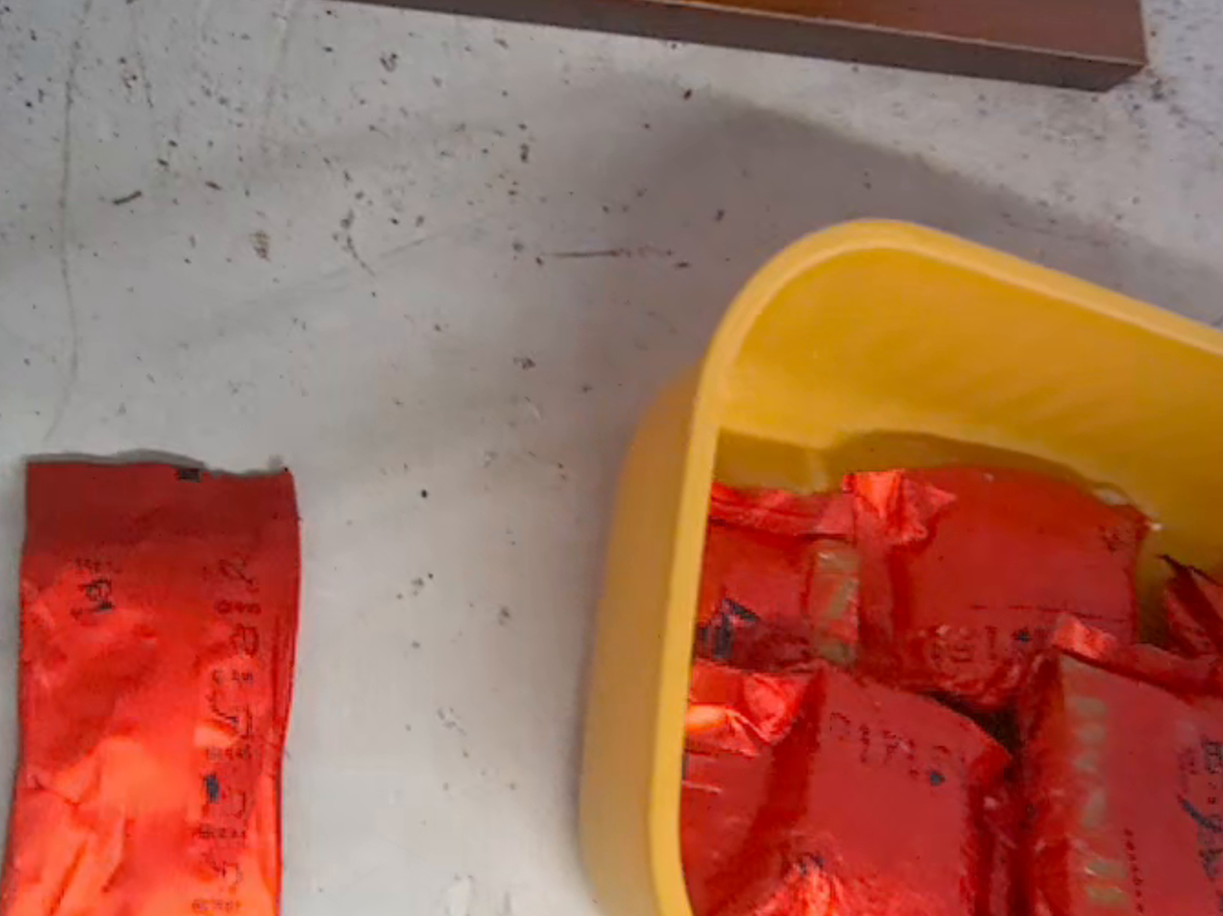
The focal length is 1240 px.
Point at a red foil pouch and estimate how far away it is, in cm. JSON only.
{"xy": [154, 655], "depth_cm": 24.1}
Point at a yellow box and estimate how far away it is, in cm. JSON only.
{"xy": [898, 350], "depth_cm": 29.0}
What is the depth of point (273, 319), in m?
0.271
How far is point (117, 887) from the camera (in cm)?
24.1
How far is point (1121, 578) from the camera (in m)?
0.316
